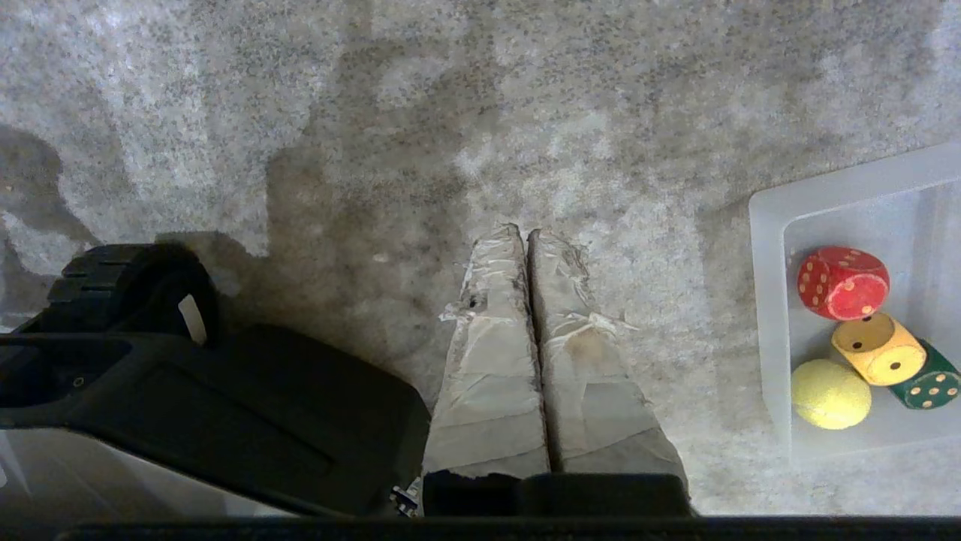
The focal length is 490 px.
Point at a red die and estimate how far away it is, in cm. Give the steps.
Location: (842, 282)
Opposite edges: (832, 319), (853, 249)
Apparent span = √((853 - 832)² + (319 - 249)²) = 73 px
Real span ≈ 6.3 cm
Distance from the camera = focal length × real span / apparent span = 490 × 6.3 / 73 = 42.3 cm
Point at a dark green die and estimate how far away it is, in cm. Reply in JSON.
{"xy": [927, 382], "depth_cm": 43.1}
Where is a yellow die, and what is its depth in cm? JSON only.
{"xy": [878, 349], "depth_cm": 41.9}
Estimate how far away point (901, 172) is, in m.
0.37
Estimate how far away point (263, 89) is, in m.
0.39
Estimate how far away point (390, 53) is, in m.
0.37
